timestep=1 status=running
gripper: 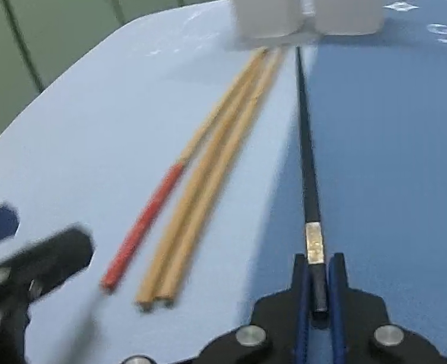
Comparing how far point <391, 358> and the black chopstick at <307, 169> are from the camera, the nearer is point <391, 358>.
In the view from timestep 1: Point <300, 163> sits 0.186 m from the camera.
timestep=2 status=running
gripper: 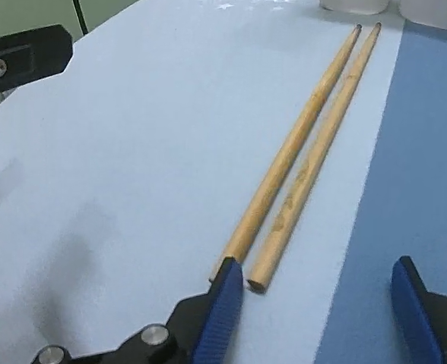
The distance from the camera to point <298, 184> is 0.154 m.
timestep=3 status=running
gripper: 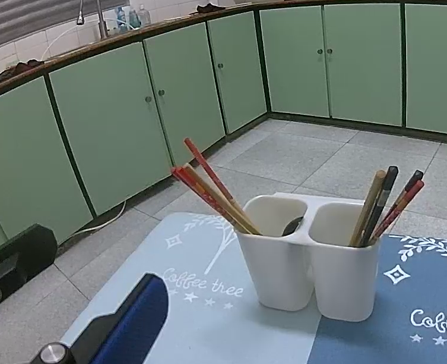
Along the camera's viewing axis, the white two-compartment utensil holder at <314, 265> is 0.357 m out.
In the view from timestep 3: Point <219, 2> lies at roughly 2.616 m from the camera.
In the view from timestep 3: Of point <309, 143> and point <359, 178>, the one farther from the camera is point <309, 143>.
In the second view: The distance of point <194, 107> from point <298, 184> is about 0.095 m.
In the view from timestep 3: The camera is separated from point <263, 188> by 1.705 m.
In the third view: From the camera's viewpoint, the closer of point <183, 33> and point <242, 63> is point <183, 33>.
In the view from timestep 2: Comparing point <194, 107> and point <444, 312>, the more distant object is point <194, 107>.
